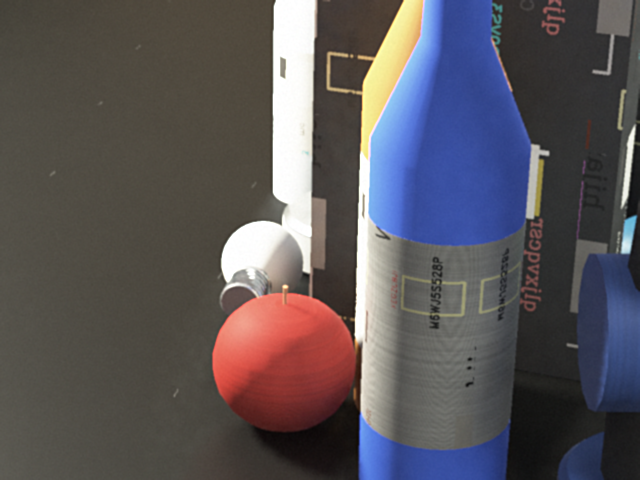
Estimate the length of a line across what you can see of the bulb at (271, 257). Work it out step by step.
True size ≈ 5.0 cm
Opposite edges: (225, 275), (300, 247)
Apparent size = sqrt((300 - 225)^2 + (275 - 247)^2) = 80 px
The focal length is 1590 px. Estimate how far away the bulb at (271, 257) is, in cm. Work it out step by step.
Distance = focal length * true size / apparent size = 1590 * 5.0 / 80 = 99.4 cm
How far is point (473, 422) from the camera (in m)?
0.775
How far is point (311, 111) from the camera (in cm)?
110.7
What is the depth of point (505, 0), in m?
0.843
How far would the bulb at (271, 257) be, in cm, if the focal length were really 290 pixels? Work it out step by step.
Distance = focal length * true size / apparent size = 290 * 5.0 / 80 = 18.1 cm
